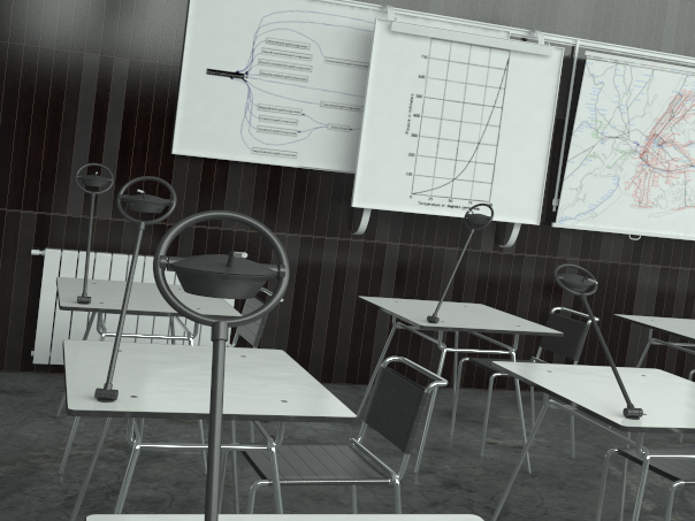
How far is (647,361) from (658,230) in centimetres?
89

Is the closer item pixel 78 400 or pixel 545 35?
pixel 78 400

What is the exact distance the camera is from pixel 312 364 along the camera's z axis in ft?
20.1

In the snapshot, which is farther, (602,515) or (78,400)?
(602,515)

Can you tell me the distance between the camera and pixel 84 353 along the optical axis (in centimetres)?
304

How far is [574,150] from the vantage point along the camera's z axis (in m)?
6.28

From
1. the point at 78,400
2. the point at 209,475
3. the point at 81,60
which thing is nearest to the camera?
the point at 209,475

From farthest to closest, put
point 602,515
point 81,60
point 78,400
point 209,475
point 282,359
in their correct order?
point 81,60
point 602,515
point 282,359
point 78,400
point 209,475

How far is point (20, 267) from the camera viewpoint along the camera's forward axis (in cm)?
558

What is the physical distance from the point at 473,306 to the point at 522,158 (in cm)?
124

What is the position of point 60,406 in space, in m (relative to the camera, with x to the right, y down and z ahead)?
(-1.32, 0.67, 4.80)

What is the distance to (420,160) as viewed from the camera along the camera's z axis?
5894 millimetres

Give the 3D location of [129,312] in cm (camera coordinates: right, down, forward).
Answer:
(-83, 20, 396)

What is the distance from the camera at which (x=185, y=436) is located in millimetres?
4701

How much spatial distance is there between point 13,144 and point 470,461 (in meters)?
2.91

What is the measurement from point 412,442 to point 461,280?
3.44 metres

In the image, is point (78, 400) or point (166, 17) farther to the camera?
point (166, 17)

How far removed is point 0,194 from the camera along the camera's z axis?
551 cm

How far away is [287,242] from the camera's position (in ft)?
19.6

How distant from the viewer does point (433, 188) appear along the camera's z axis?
5933 millimetres

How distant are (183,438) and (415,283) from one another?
2049 millimetres

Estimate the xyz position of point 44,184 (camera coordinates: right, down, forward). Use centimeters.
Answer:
(-163, -41, 556)

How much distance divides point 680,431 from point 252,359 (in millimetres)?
1296
